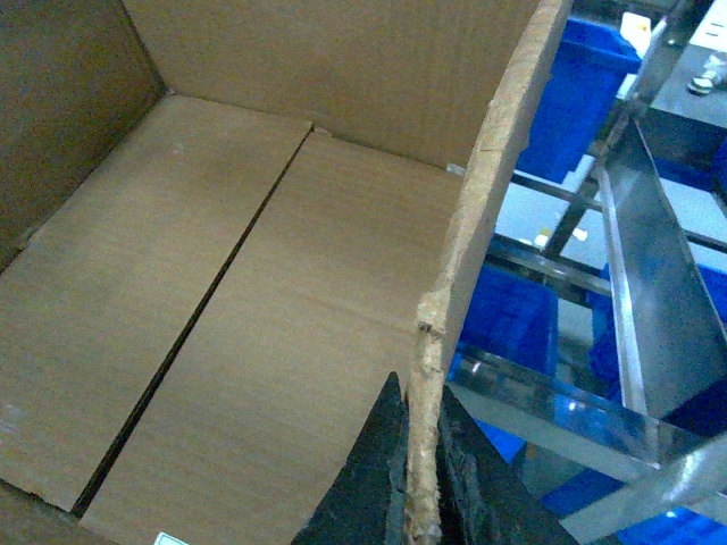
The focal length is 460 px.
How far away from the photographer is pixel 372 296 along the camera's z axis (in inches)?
11.44

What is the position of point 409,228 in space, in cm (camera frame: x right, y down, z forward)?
(2.7, -3.6, 31.8)

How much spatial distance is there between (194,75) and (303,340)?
0.238 metres

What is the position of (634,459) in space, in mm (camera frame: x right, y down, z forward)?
(193, 132, 331)

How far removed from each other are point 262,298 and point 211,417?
78mm

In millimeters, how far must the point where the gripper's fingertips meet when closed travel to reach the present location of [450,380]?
258

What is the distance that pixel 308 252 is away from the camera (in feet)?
1.005

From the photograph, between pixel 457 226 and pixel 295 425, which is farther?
pixel 295 425

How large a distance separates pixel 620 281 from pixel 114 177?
560mm

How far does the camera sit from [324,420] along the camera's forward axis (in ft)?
0.822

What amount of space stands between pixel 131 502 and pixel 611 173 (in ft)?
2.780

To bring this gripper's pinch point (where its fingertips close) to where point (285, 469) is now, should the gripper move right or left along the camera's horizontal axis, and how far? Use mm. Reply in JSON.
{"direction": "left", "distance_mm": 54}

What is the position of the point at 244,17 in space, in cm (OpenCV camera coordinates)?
(-8.2, -17.2, 29.6)

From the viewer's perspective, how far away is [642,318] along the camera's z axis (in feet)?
1.590

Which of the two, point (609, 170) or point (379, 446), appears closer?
point (379, 446)

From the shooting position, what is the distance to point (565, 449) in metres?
0.348

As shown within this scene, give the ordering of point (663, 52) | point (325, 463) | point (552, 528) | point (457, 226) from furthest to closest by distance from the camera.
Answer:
1. point (663, 52)
2. point (325, 463)
3. point (457, 226)
4. point (552, 528)

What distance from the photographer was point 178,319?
10.93 inches

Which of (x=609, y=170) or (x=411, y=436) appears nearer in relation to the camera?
(x=411, y=436)

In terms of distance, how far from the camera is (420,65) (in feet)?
0.901

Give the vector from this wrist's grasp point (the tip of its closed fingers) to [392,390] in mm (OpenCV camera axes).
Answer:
(-5, -3, -17)

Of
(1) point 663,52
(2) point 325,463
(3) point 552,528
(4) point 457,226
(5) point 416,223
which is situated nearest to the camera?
(3) point 552,528

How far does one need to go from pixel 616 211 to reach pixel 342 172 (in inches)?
21.59

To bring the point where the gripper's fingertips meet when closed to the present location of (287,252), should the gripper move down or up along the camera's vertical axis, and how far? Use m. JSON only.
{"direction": "up", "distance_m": 0.042}

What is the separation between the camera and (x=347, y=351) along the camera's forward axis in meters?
0.271

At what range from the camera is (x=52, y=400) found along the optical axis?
0.818ft

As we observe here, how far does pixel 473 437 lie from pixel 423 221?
0.256 metres
